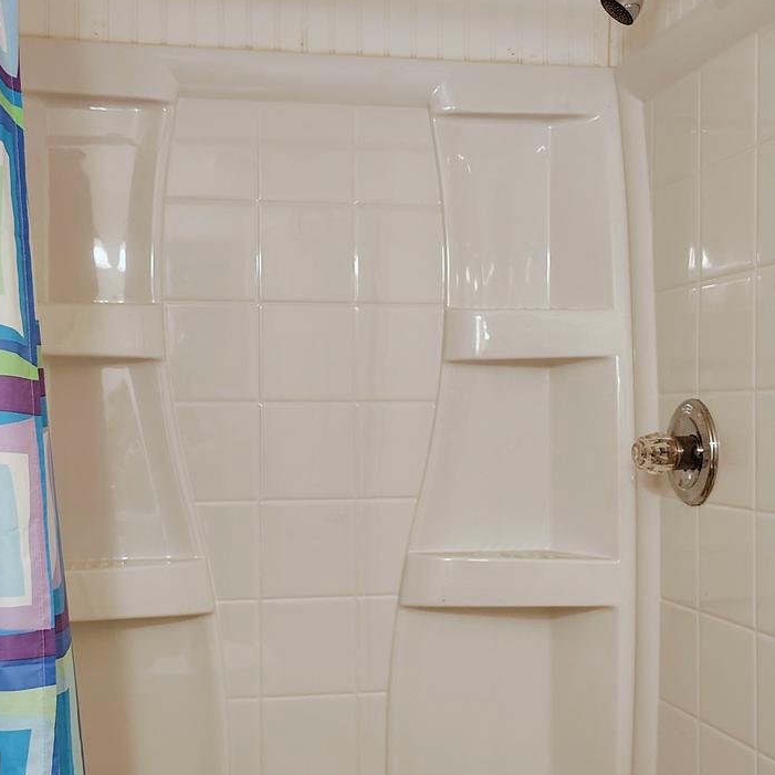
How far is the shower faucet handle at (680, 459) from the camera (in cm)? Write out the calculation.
Endpoints: (691, 398), (691, 507)
True size ~ 17.2 cm
Size in pixels = 507 - 398 = 109 px
Focal length ~ 1180 px
Distance from the camera = focal length * true size / size in pixels = 1180 * 17.2 / 109 = 186.2 cm
